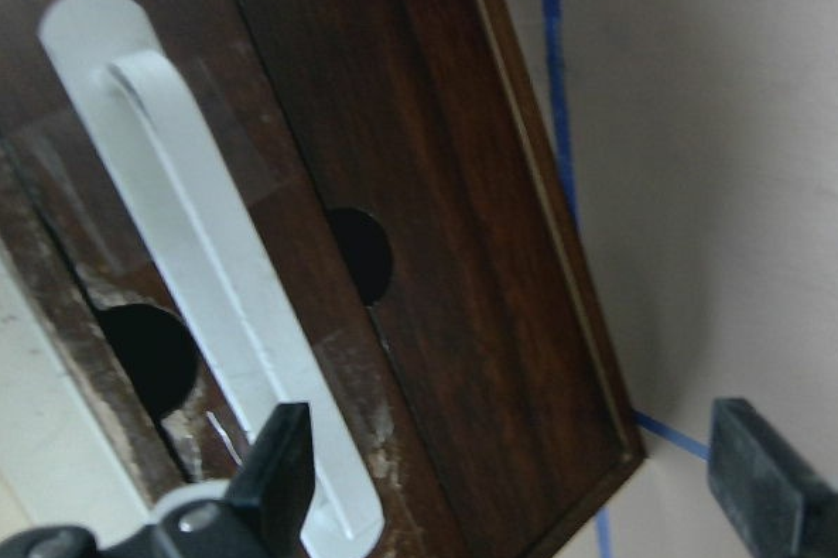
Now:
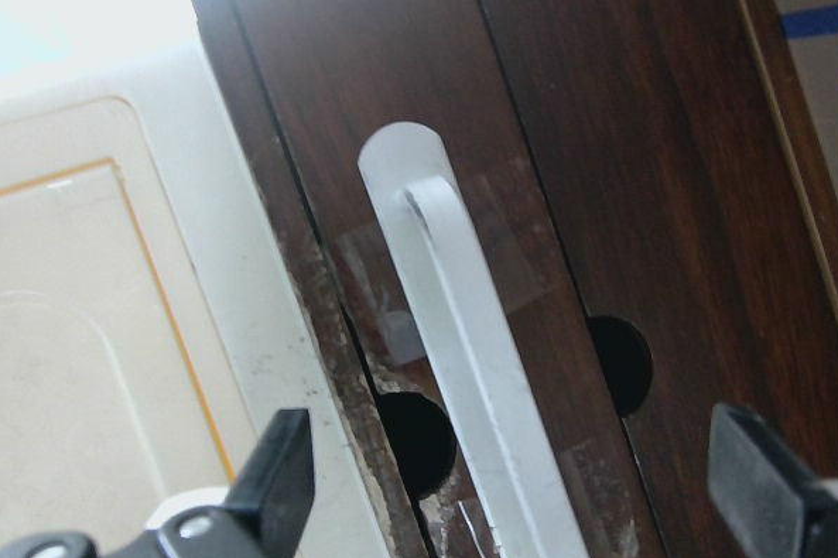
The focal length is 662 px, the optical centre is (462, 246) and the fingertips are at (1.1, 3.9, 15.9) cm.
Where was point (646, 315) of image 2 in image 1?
[382, 205]
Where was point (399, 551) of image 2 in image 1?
[145, 476]
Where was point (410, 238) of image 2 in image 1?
[119, 125]
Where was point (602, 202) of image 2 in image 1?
[331, 92]
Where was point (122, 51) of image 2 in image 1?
out of view
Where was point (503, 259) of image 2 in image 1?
[232, 151]
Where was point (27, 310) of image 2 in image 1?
out of view
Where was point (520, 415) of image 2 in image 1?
[269, 305]
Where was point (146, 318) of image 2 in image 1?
out of view
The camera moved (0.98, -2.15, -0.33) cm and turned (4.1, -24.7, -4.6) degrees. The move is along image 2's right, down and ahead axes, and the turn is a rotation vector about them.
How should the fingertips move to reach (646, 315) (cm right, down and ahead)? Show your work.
Match in image 1: (382, 205)
Lens distortion: small
Without the rotation = (382, 205) rotated by (-4.1, 24.7, 4.6) degrees = (676, 258)
Parallax in y = 258 - 315 = -57 px
Pixels from centre = 258 - 246 = 12 px
Depth = (focal length · move down - pixels from centre · move ahead) / parallax = (662 · (-2.15) - 12 · (-0.33)) / (-57) = (-1423.3 - (-3.96)) / (-57) = -1419.34 / (-57) = 24.9 cm
Right of the camera = (x - centre x) · depth / focal length = (646 - 462) · 24.9 / 662 = 6.9 cm
Down from the camera = (y - centre y) · depth / focal length = (315 - 246) · 24.9 / 662 = 2.6 cm
From the fingertips = (right, down, depth) - fingertips = (6.9, 2.6, 24.9) - (1.1, 3.9, 15.9) = (5.8, -1.3, 9.0) cm
Would the fingertips close on that exact spot? no
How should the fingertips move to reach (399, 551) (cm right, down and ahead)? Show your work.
Match in image 1: (145, 476)
Lens distortion: small
Without the rotation = (145, 476) rotated by (-4.1, 24.7, 4.6) degrees = (431, 490)
Parallax in y = 490 - 551 = -61 px
Pixels from centre = 490 - 246 = 244 px
Depth = (focal length · move down - pixels from centre · move ahead) / parallax = (662 · (-2.15) - 244 · (-0.33)) / (-61) = (-1423.3 - (-80.52)) / (-61) = -1342.78 / (-61) = 22.0 cm
Right of the camera = (x - centre x) · depth / focal length = (399 - 462) · 22.0 / 662 = -2.1 cm
Down from the camera = (y - centre y) · depth / focal length = (551 - 246) · 22.0 / 662 = 10.1 cm
From the fingertips = (right, down, depth) - fingertips = (-2.1, 10.1, 22.0) - (1.1, 3.9, 15.9) = (-3.2, 6.2, 6.1) cm
Would the fingertips close on that exact spot? no
